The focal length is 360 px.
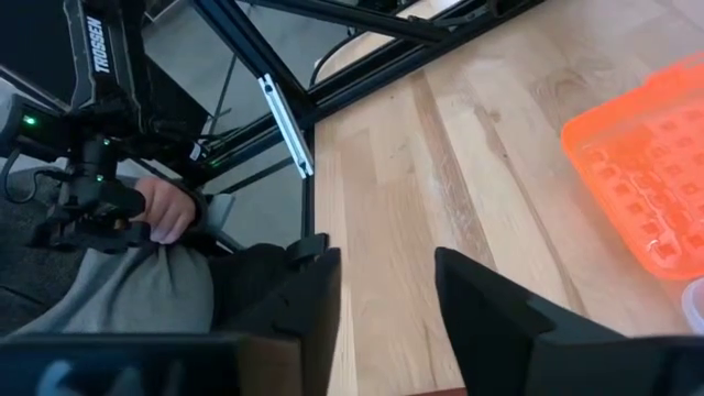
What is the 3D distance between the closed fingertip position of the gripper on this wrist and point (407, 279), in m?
0.230

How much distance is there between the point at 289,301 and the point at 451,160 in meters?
0.337

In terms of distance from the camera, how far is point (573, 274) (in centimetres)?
26.0

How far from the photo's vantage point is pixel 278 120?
502 millimetres

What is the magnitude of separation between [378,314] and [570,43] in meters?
0.349

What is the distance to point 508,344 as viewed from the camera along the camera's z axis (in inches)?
2.56

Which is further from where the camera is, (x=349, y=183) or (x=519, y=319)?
(x=349, y=183)

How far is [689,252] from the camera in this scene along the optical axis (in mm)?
227

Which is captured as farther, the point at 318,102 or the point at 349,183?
the point at 318,102

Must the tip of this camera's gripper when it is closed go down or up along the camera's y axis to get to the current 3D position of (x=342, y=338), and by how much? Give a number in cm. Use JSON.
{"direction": "down", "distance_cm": 11.1}

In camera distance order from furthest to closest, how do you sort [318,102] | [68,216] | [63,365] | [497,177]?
[318,102]
[68,216]
[497,177]
[63,365]

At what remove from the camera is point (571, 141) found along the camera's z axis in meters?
0.274

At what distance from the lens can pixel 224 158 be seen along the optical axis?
0.635 meters

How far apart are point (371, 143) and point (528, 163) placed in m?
0.199

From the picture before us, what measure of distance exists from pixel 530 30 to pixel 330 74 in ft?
1.025

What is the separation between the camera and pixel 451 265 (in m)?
0.091

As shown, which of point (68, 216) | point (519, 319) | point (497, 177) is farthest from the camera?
point (68, 216)

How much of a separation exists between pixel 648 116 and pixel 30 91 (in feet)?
8.394

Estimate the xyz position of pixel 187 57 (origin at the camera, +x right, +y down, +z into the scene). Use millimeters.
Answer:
(-1691, -1443, 3594)

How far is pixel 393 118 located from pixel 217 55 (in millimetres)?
3364

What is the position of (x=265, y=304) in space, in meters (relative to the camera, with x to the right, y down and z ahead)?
(-0.017, 0.020, 0.069)

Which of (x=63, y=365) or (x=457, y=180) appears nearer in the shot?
(x=63, y=365)

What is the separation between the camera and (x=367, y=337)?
319 millimetres

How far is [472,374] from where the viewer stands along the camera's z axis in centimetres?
8.1

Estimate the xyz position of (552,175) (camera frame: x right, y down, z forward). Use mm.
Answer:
(174, -21, 311)

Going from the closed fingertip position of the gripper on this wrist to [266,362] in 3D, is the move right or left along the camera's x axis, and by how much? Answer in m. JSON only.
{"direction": "left", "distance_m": 0.021}

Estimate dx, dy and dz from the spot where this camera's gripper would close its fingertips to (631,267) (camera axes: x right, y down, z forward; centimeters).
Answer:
(18.1, 2.9, 13.4)
